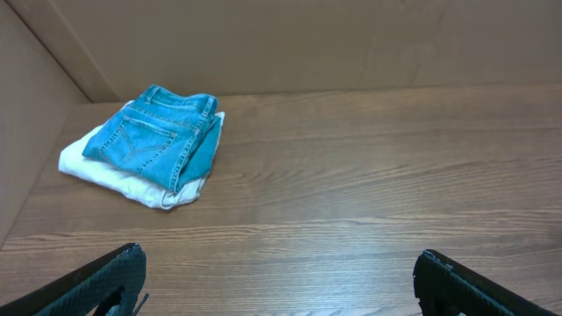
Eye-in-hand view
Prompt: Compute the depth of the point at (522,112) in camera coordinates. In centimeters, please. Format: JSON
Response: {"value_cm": 72.6}

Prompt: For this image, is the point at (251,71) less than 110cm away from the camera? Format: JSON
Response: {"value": true}

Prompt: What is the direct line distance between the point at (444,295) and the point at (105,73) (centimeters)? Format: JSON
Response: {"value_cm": 84.6}

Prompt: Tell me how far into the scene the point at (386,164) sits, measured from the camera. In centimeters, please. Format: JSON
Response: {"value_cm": 64.6}

